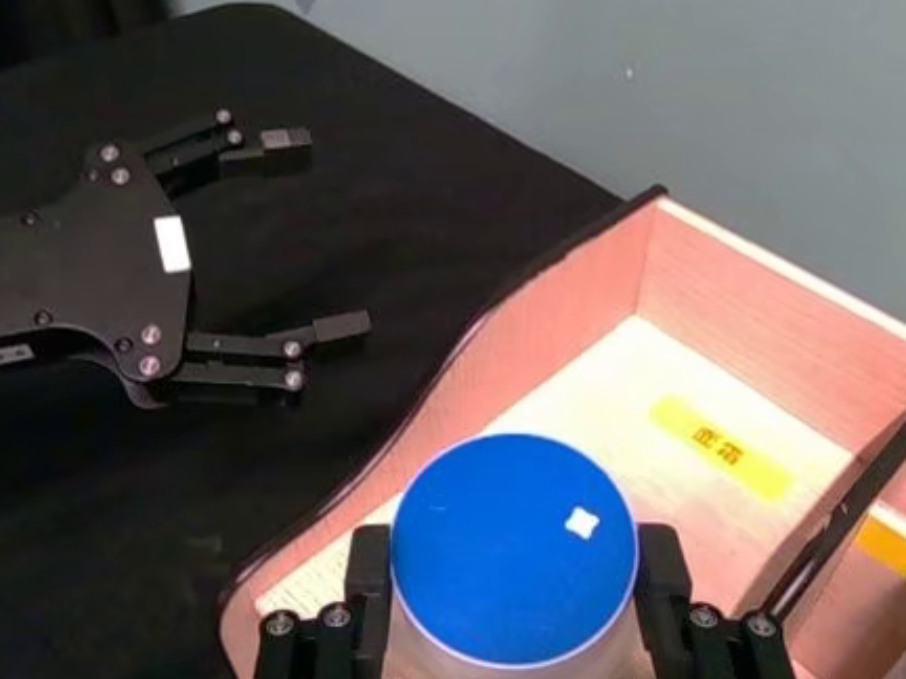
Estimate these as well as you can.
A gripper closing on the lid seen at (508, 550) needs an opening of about 46mm.
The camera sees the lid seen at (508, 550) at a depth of 155mm.
